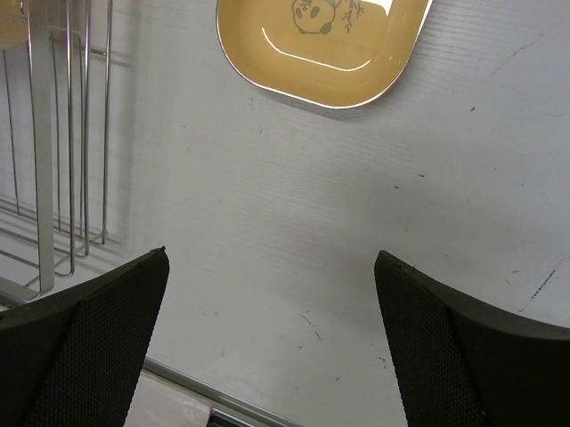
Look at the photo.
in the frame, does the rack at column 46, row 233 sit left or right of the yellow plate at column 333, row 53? left
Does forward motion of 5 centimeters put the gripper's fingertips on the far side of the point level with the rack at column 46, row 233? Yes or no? no
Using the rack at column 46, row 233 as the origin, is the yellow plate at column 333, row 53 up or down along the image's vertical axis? up
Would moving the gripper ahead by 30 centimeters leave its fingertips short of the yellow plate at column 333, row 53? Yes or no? no
